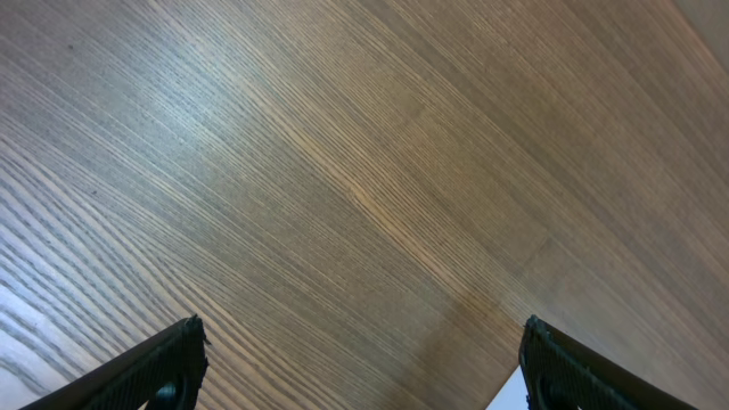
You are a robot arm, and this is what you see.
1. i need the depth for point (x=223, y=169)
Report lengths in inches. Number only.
10.5
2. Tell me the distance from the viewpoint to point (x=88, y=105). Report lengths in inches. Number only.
9.7
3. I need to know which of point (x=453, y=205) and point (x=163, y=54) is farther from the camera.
point (x=453, y=205)
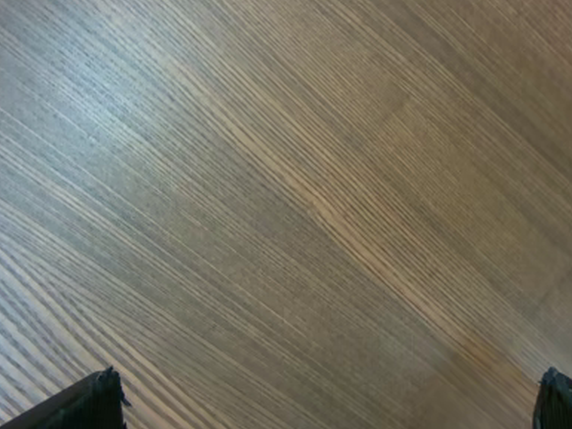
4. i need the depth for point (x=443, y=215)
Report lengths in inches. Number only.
12.0
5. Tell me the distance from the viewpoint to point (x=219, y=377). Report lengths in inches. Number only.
10.9
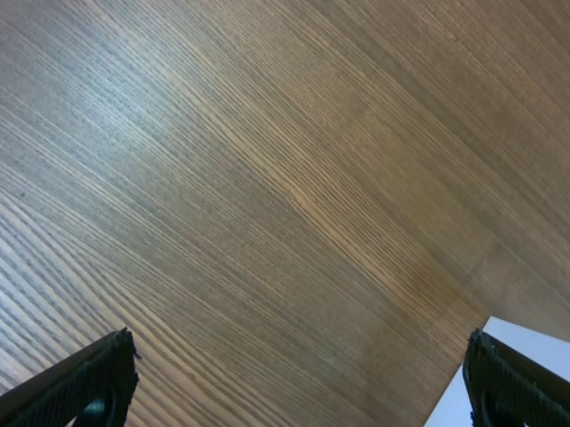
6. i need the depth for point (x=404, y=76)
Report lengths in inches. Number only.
12.2
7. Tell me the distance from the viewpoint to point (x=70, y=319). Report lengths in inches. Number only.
10.2
